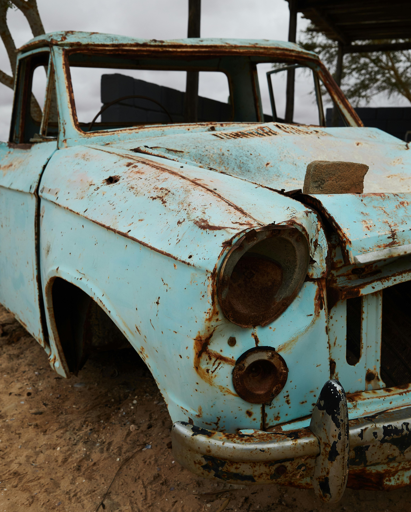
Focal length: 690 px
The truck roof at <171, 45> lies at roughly 278 cm from the camera.
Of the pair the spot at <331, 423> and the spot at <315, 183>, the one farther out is the spot at <315, 183>.
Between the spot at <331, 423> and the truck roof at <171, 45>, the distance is 171 cm.
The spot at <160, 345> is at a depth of 183 cm.
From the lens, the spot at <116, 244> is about 194 cm away.
